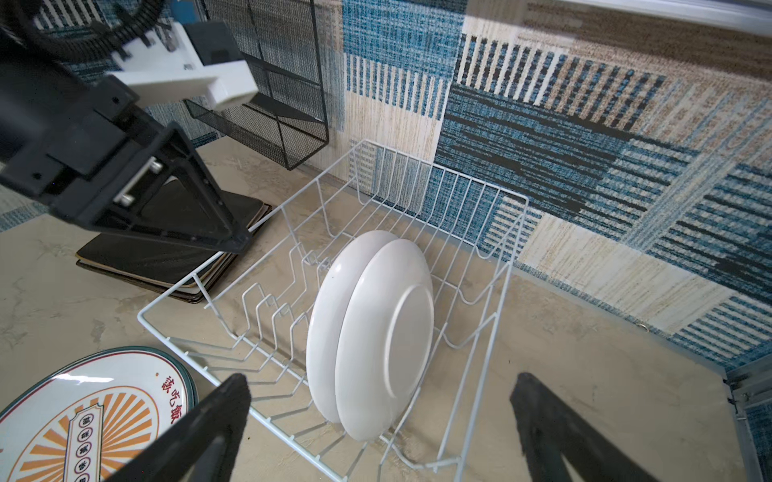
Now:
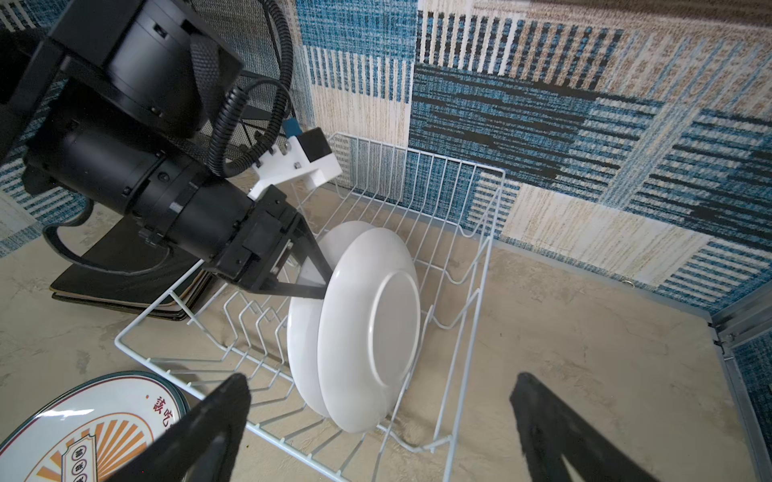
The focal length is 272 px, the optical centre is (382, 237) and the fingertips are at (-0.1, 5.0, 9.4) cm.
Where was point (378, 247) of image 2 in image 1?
[401, 258]
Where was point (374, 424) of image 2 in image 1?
[377, 434]
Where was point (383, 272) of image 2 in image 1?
[404, 284]
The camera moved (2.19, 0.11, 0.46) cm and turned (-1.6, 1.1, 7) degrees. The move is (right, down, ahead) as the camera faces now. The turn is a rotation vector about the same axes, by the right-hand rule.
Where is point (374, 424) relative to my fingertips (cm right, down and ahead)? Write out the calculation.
Same point in image 1: (377, 434)
Lens distortion: small
With the camera's turn undone = (377, 434) rotated by (1.6, -1.1, -7) degrees = (395, 422)
Disparity in x = 395 - 374 = 21 px
Pixels from centre = 395 - 382 = 13 px
Depth = (focal length * move right - pixels from centre * move ahead) / disparity = (272 * 2.19 - 13 * 0.46) / 21 = (595.68 - 5.98) / 21 = 589.7 / 21 = 28.1 cm
Right of the camera ≈ -0.7 cm
Down from the camera ≈ 18.1 cm
From the fingertips = (right, down, depth) - fingertips = (-0.7, 18.1, 28.1) - (-0.1, 5.0, 9.4) = (-0.6, 13.1, 18.7) cm
Between the fingers? no
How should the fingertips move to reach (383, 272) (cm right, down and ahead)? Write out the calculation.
Same point in image 1: (404, 284)
Lens distortion: small
With the camera's turn undone = (404, 284) rotated by (1.6, -1.1, -7) degrees = (404, 273)
Disparity in x = 404 - 383 = 21 px
Pixels from centre = 404 - 382 = 22 px
Depth = (focal length * move right - pixels from centre * move ahead) / disparity = (272 * 2.19 - 22 * 0.46) / 21 = (595.68 - 10.12) / 21 = 585.56 / 21 = 27.9 cm
Right of the camera ≈ 0.2 cm
Down from the camera ≈ 3.3 cm
From the fingertips = (right, down, depth) - fingertips = (0.2, 3.3, 27.9) - (-0.1, 5.0, 9.4) = (0.3, -1.7, 18.5) cm
Between the fingers? no
